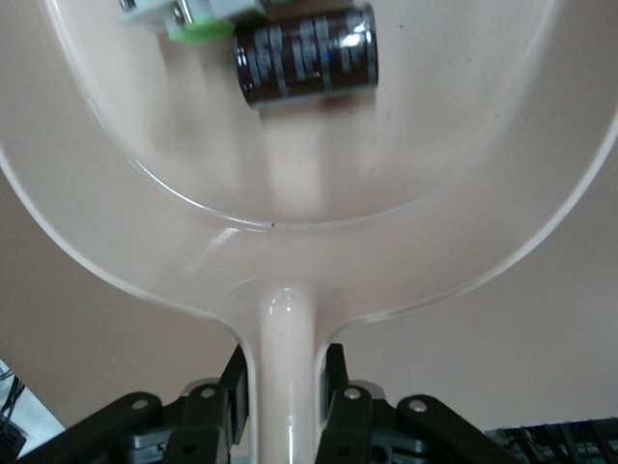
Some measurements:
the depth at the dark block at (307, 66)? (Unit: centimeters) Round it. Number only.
15
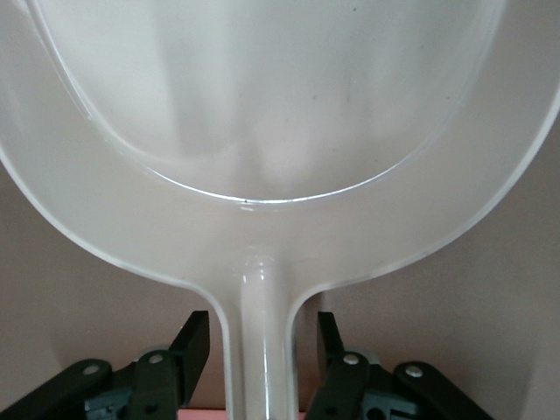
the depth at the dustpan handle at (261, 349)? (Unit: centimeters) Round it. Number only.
13
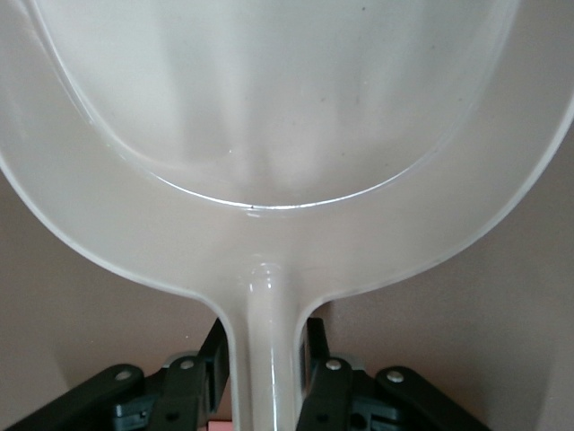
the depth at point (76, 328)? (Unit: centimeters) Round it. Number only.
24
